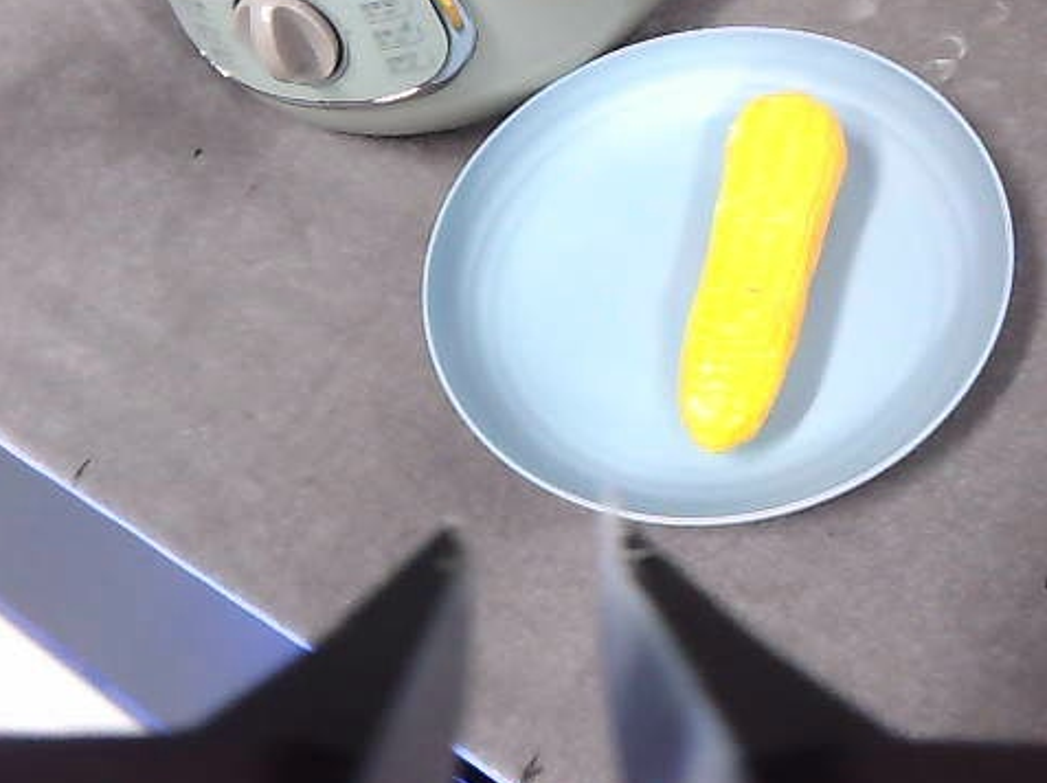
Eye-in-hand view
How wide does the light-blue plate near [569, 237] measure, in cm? 19.8
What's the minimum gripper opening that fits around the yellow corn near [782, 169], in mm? 33
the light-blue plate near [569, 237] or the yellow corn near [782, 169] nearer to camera yellow corn
